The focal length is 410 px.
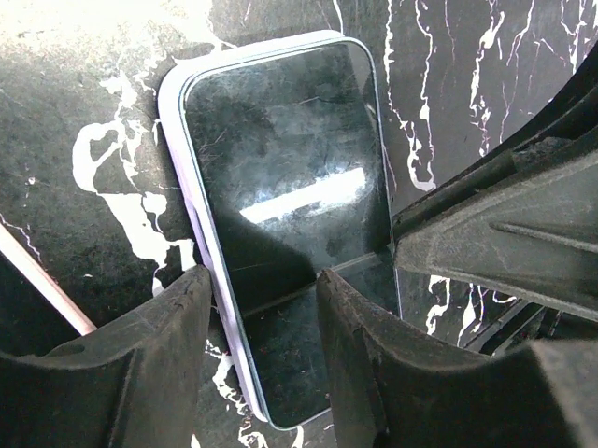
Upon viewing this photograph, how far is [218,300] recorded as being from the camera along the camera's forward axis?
14.6 cm

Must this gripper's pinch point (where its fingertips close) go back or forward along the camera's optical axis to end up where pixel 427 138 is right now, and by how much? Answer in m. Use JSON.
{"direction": "forward", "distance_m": 0.056}

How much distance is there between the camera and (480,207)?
0.143 metres

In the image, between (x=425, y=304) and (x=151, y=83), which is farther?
(x=425, y=304)

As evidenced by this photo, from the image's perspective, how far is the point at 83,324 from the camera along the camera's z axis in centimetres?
11.5

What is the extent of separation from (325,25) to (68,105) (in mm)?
95

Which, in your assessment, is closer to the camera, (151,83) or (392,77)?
(151,83)

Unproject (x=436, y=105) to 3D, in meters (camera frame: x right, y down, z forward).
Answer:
(0.066, -0.058, 0.202)

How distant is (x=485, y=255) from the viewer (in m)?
0.150

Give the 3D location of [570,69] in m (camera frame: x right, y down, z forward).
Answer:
(0.173, -0.099, 0.271)

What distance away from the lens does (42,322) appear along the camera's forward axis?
10.7cm

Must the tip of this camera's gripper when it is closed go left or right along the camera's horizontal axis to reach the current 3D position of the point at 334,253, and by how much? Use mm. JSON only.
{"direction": "right", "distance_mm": 28}

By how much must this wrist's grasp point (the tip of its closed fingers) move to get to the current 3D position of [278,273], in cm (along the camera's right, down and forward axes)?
(0.6, -0.1, -0.1)

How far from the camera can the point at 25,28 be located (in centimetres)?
9.7

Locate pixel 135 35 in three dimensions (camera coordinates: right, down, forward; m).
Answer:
(-0.047, -0.054, 0.113)

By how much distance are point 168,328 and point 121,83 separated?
7.3 cm

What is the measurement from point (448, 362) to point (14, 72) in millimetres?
119

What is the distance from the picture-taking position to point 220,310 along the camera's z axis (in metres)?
0.150

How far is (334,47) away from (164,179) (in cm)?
7.4

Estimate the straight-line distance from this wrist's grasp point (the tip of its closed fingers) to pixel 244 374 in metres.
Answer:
0.040

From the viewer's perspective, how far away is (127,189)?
0.123 metres

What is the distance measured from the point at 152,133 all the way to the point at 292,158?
47 millimetres

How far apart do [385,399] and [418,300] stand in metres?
0.185

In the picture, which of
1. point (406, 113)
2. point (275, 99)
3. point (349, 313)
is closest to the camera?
point (349, 313)

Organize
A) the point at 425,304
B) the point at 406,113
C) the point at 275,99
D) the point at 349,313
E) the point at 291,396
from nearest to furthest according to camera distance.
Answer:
the point at 349,313 < the point at 275,99 < the point at 291,396 < the point at 406,113 < the point at 425,304

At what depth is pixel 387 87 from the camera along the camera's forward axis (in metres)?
0.178

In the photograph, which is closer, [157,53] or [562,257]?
[157,53]
